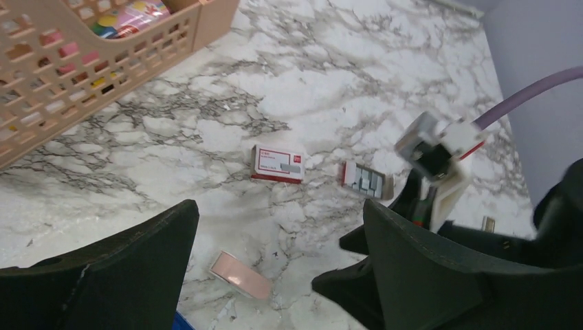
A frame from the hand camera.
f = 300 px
<question>Actual length of the little red-and-white box at (278, 163), please. (in centimeters) Answer in JSON.</question>
<answer>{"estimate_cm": 7.0}</answer>
<question>To pick up the little red-and-white box at (278, 163), how wide is it across (centimeters)? Answer in JSON.</question>
<answer>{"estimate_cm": 4.1}</answer>
<question>In this picture, how far from the camera is the little red-and-white box at (278, 163) (centimeters)? Answer in JSON.</question>
<answer>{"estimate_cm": 37.7}</answer>
